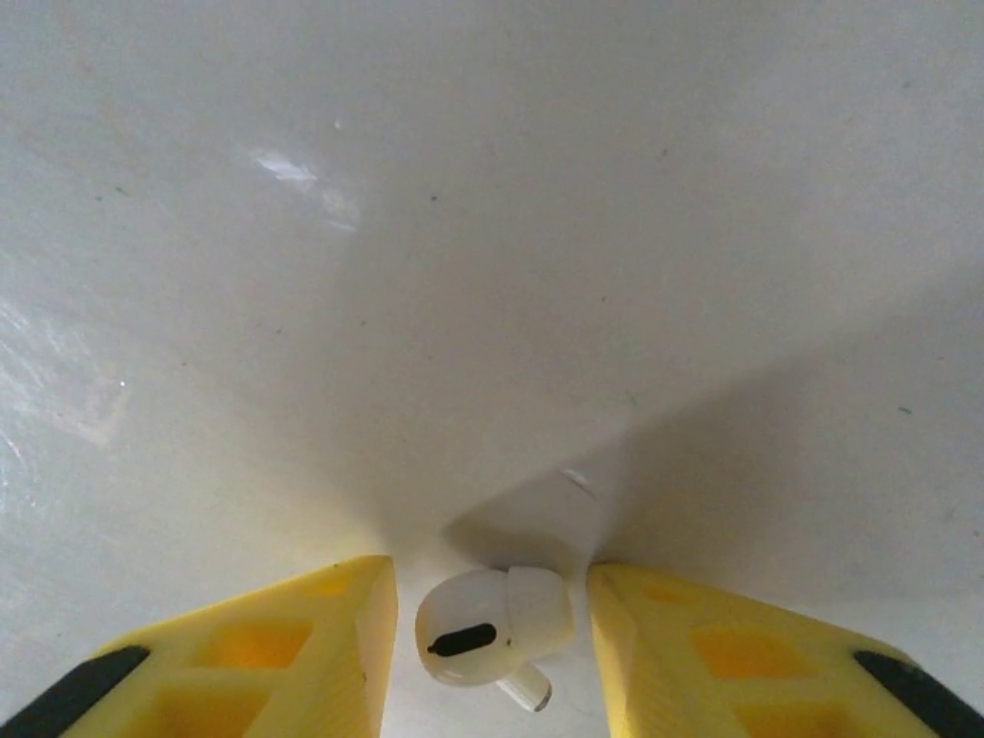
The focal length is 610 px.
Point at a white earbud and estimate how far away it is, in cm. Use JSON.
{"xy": [489, 621], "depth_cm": 8.0}
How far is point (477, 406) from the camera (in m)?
0.073
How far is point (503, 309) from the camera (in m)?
0.065
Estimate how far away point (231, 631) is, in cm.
6.9
